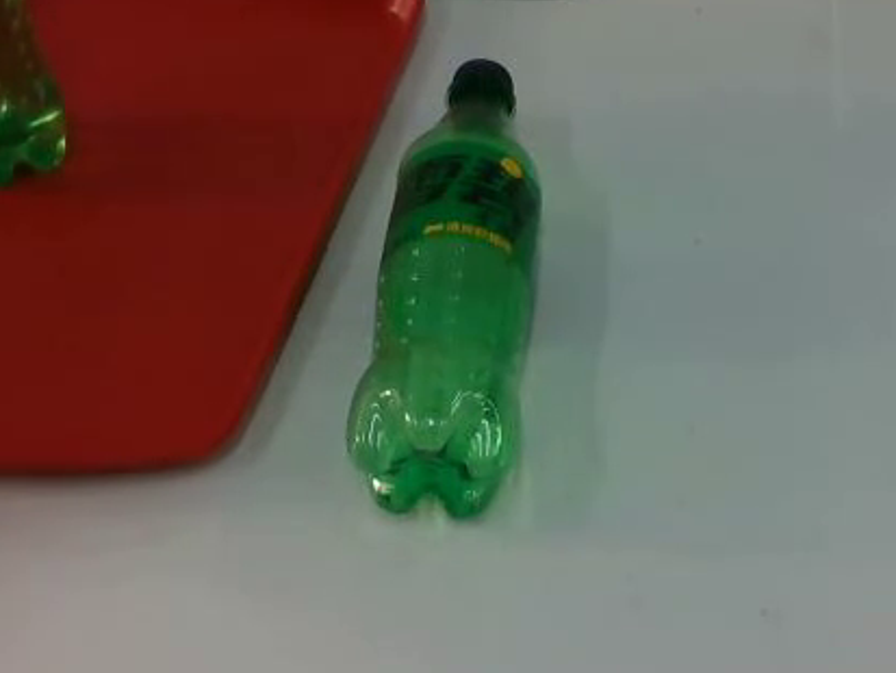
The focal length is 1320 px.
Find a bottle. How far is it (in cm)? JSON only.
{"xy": [434, 411], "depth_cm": 46.2}
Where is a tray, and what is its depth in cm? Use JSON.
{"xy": [92, 318], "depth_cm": 55.6}
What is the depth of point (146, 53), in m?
0.68
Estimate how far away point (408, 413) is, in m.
0.46
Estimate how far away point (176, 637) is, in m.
0.46
